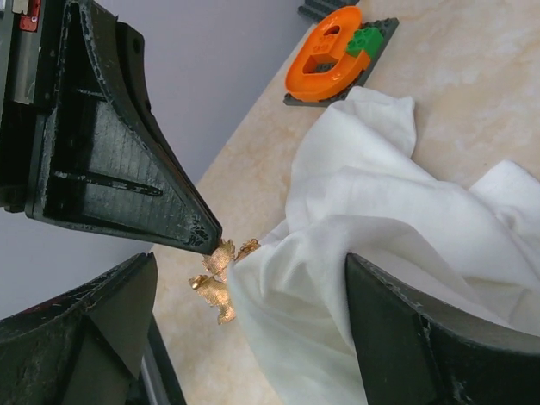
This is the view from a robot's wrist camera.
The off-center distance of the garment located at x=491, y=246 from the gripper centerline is 16 centimeters right.
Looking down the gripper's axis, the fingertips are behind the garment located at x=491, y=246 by 6 centimeters.
